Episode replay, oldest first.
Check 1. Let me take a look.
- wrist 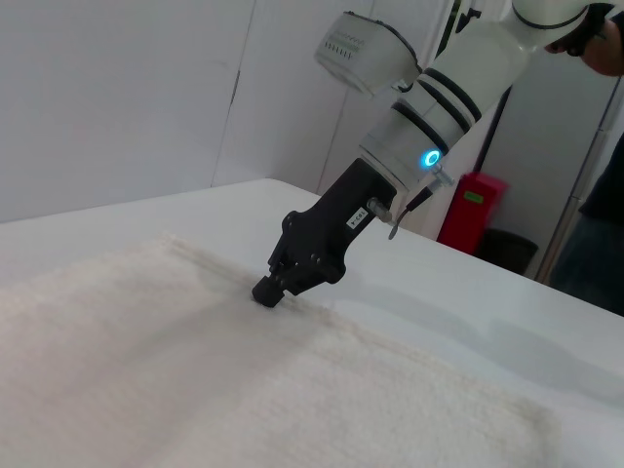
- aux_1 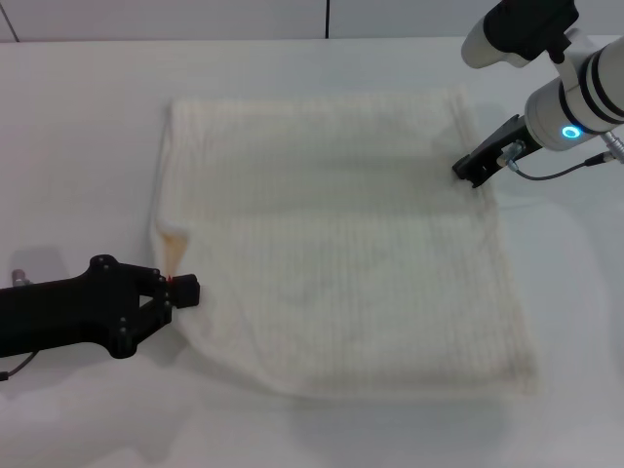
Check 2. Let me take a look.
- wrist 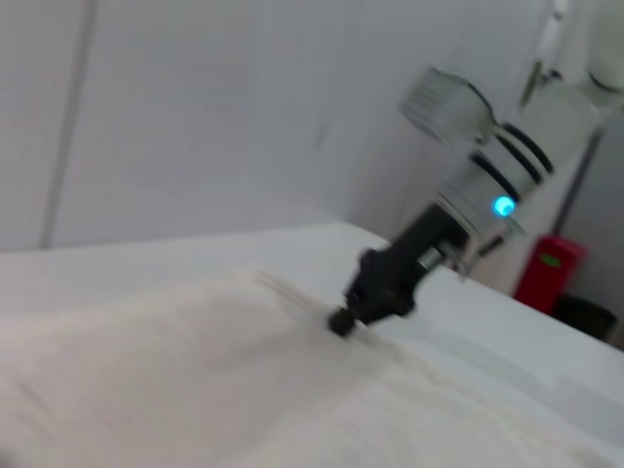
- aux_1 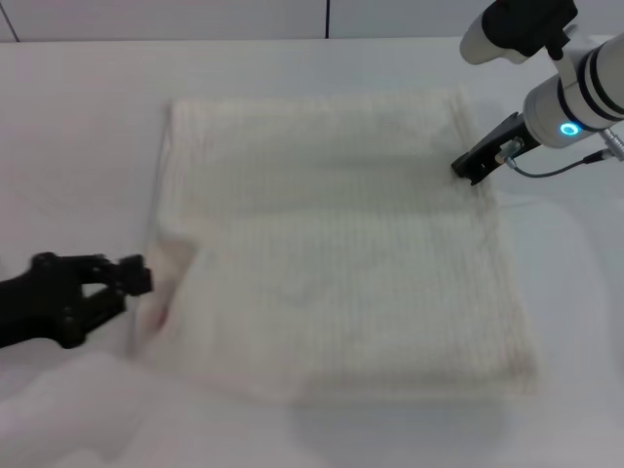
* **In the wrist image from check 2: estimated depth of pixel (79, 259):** 532 mm
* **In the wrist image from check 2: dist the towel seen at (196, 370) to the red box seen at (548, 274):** 2854 mm
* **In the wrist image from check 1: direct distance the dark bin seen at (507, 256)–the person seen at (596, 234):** 1981 mm
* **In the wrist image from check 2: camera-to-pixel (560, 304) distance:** 3060 mm
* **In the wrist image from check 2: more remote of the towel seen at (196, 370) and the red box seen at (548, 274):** the red box
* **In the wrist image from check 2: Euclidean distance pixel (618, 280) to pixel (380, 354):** 2676 mm
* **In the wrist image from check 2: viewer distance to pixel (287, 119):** 732 mm
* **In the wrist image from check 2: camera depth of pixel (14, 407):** 324 mm
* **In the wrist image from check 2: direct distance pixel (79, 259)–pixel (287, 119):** 315 mm
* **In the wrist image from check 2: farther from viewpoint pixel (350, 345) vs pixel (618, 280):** pixel (618, 280)
